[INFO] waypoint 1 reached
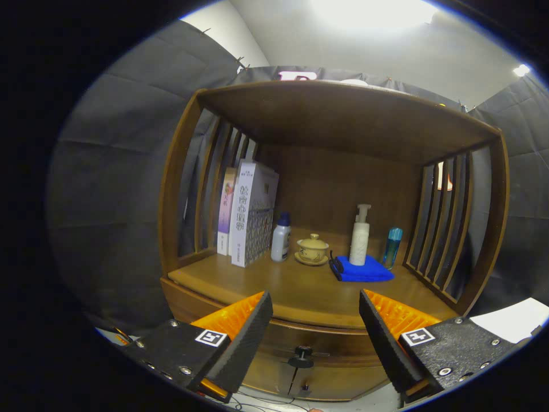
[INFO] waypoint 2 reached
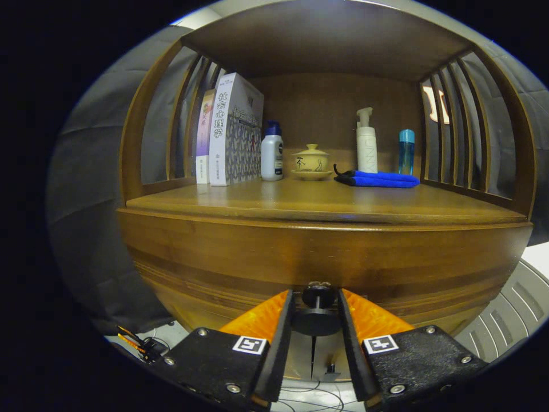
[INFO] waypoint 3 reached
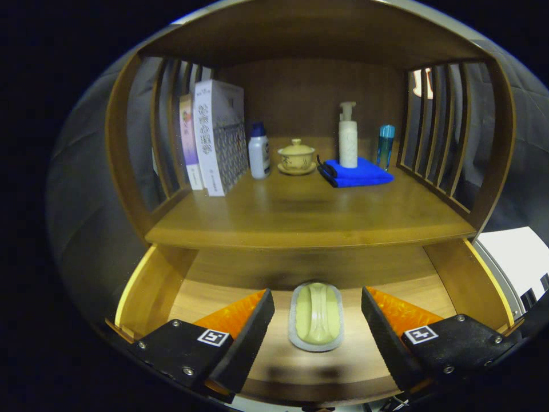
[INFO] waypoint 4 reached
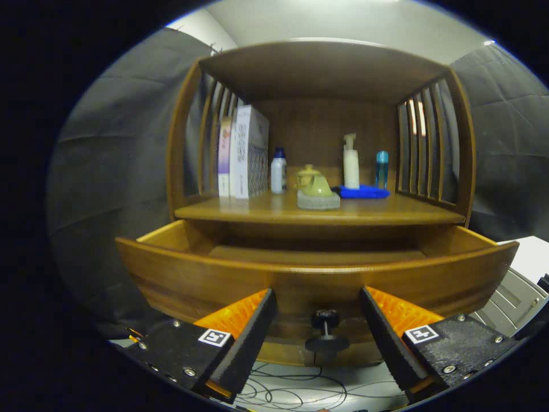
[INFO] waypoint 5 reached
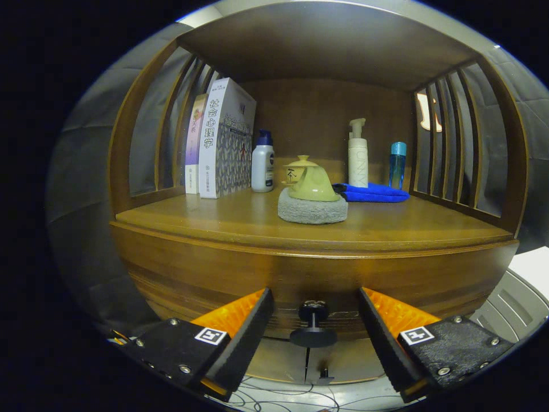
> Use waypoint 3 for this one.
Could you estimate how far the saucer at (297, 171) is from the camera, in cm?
The depth is 39.1 centimetres.
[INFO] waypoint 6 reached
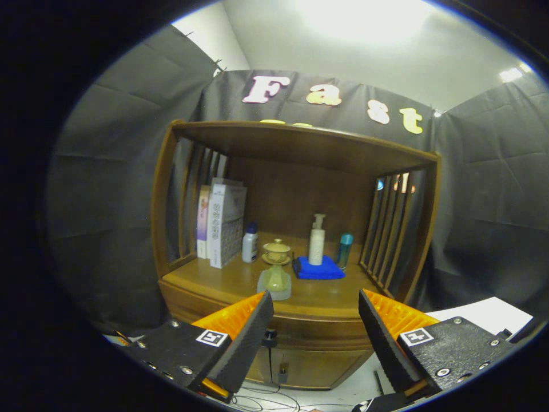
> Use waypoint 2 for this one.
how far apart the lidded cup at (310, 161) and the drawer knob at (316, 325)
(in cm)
I'd say 31.1 centimetres.
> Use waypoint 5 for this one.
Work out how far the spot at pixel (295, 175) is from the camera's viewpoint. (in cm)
I'd say 34.9 centimetres.
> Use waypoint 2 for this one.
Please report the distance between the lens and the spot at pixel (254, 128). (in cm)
The camera is 38.8 centimetres from the spot at pixel (254, 128).
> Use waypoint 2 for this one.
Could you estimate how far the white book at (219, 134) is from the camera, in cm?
Somewhere near 28.7 centimetres.
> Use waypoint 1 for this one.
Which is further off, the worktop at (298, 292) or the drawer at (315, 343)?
The worktop lies farther out.
